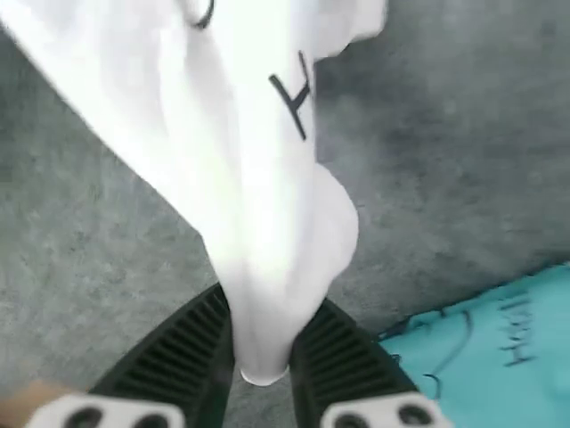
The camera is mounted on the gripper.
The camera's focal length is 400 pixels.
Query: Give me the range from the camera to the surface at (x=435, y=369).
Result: Around 26.6 cm.
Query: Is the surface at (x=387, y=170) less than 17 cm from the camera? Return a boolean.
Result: false
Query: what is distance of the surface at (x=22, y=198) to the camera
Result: Roughly 22.7 cm.
